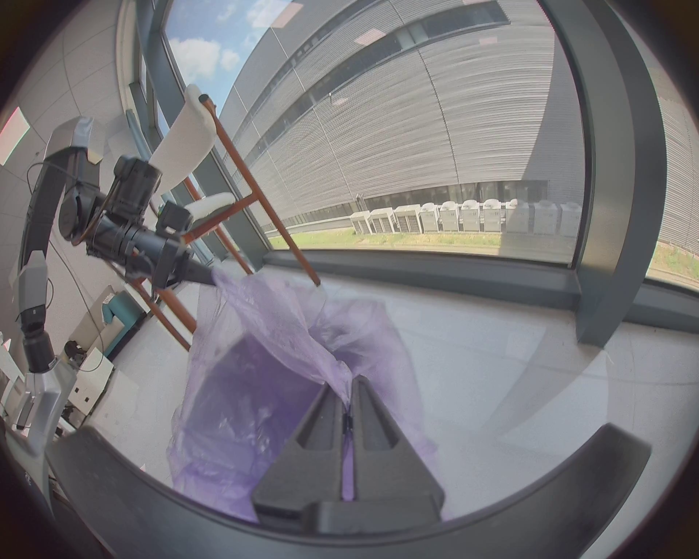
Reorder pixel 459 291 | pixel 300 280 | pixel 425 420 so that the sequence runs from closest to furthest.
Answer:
pixel 425 420 < pixel 459 291 < pixel 300 280

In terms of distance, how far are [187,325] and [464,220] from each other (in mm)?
641

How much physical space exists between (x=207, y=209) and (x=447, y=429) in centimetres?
61.4

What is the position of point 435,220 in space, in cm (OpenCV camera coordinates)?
(22.2, -15.1, 43.5)

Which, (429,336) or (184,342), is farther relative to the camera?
(184,342)

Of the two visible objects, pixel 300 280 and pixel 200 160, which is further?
pixel 300 280

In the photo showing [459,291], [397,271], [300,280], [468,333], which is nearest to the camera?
[468,333]

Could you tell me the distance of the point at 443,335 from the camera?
1.153 feet

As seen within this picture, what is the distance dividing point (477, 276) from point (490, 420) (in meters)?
0.285

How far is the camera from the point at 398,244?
561 mm

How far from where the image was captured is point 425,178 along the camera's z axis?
1.265ft

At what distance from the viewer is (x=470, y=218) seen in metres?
0.374

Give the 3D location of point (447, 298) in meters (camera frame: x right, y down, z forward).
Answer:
(0.240, 0.042, 0.418)

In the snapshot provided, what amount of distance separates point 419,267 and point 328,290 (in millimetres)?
324

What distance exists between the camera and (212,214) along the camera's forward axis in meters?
0.391

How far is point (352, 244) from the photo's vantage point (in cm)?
69.3

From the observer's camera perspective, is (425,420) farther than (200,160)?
No

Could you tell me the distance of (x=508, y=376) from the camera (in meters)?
0.233

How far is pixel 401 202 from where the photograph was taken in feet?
1.533

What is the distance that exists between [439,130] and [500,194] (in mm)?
179

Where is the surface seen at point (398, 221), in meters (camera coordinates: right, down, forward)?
(0.145, -0.167, 0.510)

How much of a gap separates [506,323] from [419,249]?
0.301 metres

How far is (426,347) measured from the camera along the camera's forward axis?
350mm
